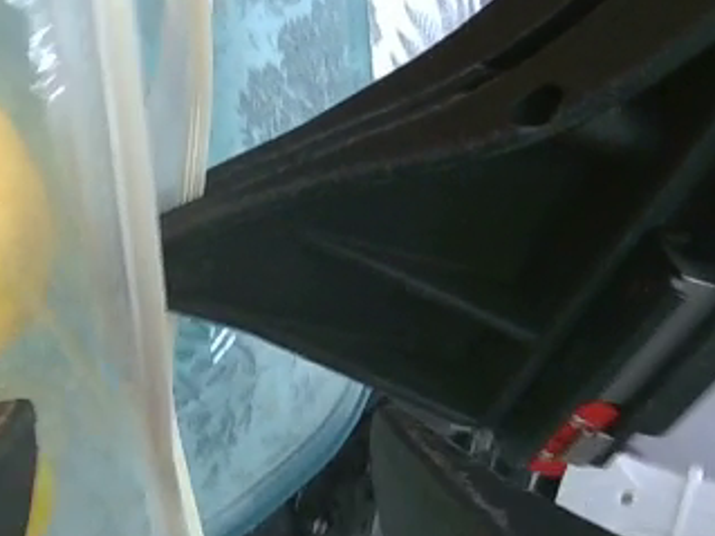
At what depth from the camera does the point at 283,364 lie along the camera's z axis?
536 mm

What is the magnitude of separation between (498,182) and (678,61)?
35 mm

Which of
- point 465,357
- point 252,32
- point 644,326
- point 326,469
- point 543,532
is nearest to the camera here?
point 543,532

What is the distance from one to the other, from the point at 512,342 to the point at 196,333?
1.033 ft

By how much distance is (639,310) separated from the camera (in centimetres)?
15.6

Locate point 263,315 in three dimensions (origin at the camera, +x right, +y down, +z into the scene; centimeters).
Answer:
(-1.9, 0.9, 17.3)

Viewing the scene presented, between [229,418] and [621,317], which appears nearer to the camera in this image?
[621,317]

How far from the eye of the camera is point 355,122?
0.17m

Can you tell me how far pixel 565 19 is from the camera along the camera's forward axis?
161mm

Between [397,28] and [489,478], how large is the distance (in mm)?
535

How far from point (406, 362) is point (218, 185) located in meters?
0.05

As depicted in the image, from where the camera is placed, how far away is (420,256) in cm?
16.9

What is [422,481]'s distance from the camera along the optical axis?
11.7 cm

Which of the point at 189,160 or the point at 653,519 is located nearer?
the point at 189,160

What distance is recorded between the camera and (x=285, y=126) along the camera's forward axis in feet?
1.69

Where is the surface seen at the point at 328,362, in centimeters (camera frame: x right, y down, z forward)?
(-0.6, 1.9, 17.5)

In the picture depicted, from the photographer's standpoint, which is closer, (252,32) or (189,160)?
(189,160)

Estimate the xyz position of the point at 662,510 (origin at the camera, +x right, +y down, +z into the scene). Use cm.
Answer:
(16.2, 13.1, 49.8)

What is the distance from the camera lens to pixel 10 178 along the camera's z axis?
0.17 metres

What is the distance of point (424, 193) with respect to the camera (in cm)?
16.1

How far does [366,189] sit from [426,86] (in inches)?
0.89

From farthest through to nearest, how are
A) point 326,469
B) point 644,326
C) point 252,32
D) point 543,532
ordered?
point 326,469
point 252,32
point 644,326
point 543,532

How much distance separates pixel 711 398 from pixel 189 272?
711mm
